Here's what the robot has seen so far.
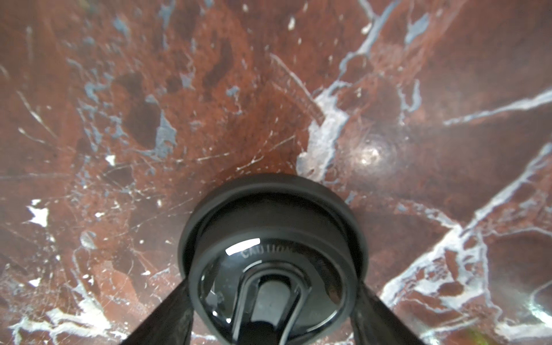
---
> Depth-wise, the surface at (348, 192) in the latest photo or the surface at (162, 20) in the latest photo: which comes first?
The surface at (162, 20) in the latest photo.
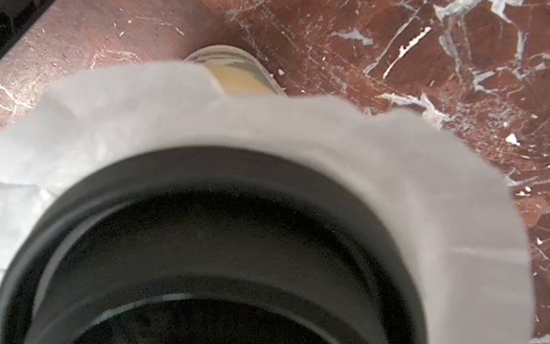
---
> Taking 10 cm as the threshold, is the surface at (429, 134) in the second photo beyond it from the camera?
No.
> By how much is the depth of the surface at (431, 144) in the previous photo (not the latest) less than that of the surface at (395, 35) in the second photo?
17.8 cm.
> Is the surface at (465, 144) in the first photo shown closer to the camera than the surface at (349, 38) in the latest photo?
Yes.
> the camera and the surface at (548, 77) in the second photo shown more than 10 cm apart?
Yes.
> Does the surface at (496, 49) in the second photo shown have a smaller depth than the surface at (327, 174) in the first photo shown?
No.
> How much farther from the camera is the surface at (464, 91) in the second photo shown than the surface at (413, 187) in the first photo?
18.7 cm.
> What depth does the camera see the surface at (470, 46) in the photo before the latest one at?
~6.3 cm.
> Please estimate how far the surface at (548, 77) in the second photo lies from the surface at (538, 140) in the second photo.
~3.3 cm.
